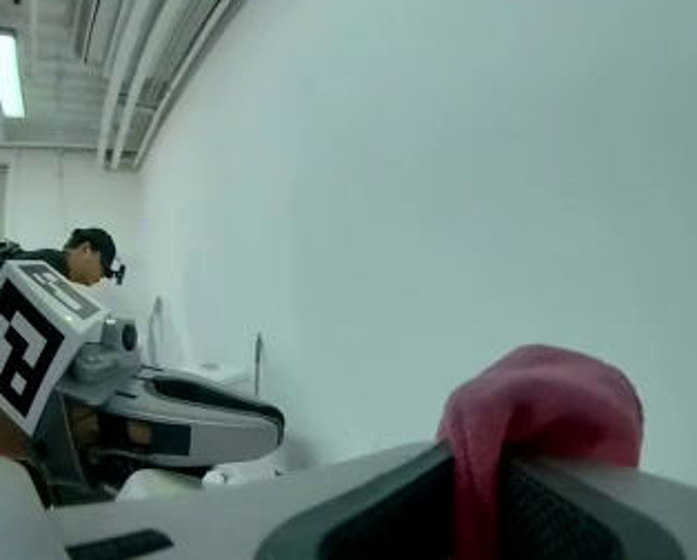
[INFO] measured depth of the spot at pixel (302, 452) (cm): 130.6
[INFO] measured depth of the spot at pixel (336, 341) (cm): 103.3
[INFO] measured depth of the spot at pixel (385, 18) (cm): 79.5
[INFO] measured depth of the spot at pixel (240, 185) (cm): 146.8
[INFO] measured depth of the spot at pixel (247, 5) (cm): 151.1
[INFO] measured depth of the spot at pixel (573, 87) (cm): 44.8
